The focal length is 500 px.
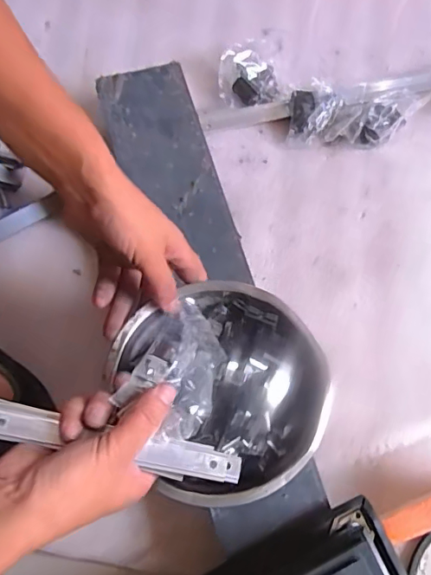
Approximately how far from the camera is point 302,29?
2.303 feet

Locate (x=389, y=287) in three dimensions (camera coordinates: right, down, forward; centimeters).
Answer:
(19.4, 0.1, 53.0)

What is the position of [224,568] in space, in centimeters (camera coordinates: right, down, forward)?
(0.8, 23.2, 39.4)

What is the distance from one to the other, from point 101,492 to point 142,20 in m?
0.654

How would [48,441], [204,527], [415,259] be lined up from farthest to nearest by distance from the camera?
[415,259] > [204,527] > [48,441]

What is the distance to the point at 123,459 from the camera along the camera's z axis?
0.312m

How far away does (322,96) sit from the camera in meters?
0.630

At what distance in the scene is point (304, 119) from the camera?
624 mm

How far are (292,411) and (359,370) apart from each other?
5.67 inches

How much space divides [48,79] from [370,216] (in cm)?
35.2

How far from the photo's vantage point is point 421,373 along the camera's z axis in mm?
502

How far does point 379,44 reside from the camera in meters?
0.697

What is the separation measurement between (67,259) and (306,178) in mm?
296

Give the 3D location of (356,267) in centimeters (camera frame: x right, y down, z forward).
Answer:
(15.8, -2.2, 54.1)

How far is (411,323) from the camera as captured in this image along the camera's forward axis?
1.699 feet

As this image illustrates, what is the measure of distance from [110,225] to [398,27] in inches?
21.84

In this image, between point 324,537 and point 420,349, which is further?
point 420,349

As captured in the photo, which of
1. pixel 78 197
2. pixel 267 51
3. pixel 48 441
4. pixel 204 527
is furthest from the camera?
pixel 267 51

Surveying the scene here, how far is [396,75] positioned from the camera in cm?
67.0

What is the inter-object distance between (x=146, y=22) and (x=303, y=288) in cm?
45.3

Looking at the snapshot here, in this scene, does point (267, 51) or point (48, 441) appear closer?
point (48, 441)

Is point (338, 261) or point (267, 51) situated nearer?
point (338, 261)

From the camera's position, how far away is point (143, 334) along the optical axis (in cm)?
44.1
